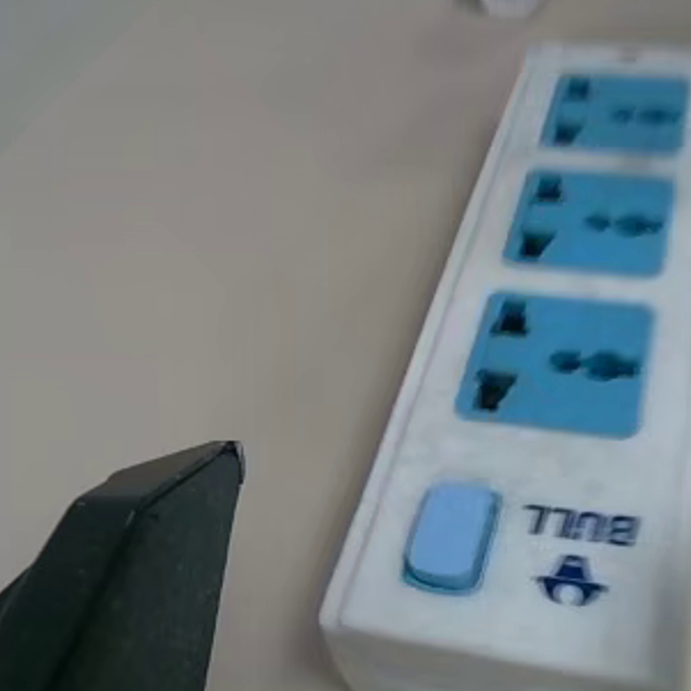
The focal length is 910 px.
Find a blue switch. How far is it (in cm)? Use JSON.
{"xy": [455, 524], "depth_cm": 14.6}
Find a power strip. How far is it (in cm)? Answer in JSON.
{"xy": [522, 565], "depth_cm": 14.3}
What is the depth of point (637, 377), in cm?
16.5
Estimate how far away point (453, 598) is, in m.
0.14
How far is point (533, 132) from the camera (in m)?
0.22
